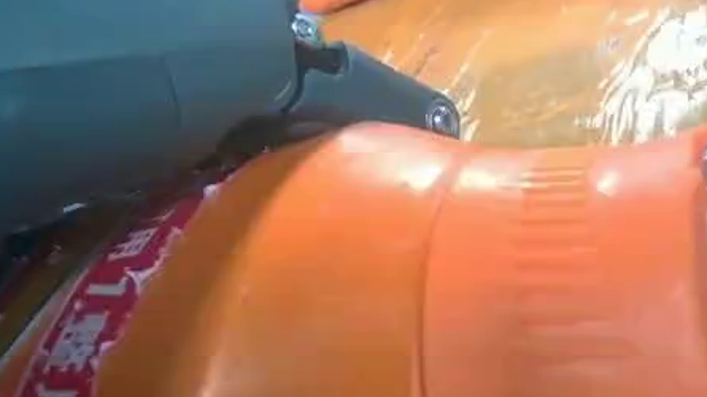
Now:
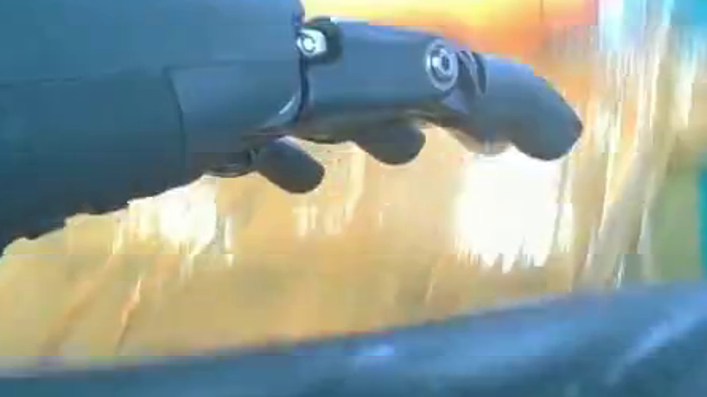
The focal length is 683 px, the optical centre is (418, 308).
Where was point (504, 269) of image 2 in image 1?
[660, 121]
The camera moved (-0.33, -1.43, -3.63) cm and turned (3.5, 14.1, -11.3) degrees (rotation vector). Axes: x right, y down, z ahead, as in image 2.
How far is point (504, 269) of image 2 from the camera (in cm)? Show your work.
Same point in image 1: (660, 121)
Lens distortion: small
Corrected for the turn = (660, 121) rotated by (-3.5, -14.1, 11.3) degrees = (507, 206)
Shift in y = 206 - 269 = -63 px
Pixels from centre = 206 - 308 = -102 px
Depth = (focal length * move down - pixels from centre * move ahead) / shift = (683 * (-1.43) - (-102) * (-3.63)) / (-63) = (-976.69 - 370.26) / (-63) = -1346.95 / (-63) = 21.4 cm
